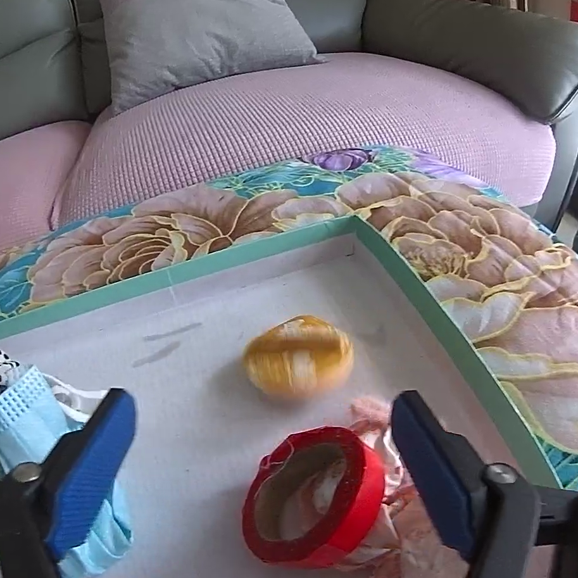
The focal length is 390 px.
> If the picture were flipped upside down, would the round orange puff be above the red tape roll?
no
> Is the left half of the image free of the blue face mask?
no
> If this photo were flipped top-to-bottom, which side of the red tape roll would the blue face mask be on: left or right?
left
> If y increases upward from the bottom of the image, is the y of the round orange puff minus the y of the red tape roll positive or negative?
positive
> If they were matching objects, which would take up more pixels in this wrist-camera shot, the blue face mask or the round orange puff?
the blue face mask
